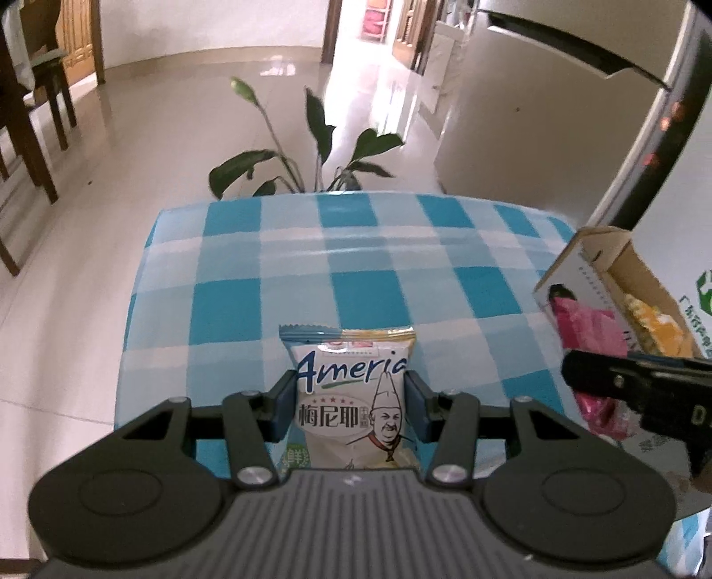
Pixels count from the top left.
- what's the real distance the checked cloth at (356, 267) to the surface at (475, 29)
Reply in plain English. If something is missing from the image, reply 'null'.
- I'd say 84.6 centimeters.
